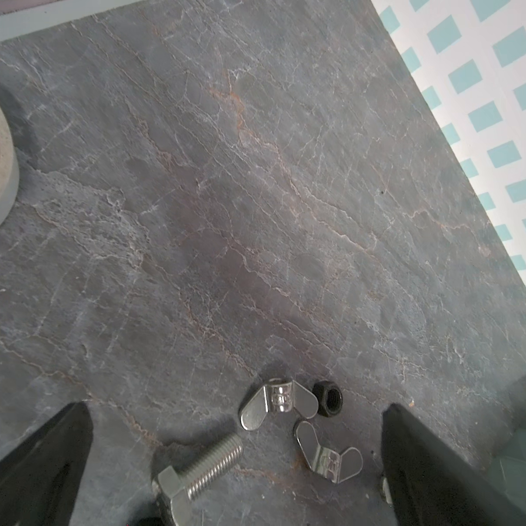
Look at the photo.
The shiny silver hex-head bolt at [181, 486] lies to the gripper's left.
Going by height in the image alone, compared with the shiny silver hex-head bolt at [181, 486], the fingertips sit higher.
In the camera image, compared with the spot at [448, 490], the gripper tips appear higher.
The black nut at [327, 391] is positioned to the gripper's right.
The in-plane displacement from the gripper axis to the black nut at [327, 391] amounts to 0.071m right and 0.092m down.
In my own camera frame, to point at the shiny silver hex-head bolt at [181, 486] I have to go down.
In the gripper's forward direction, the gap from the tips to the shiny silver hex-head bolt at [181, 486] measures 0.020m.
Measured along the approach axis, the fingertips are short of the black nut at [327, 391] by 0.087m.
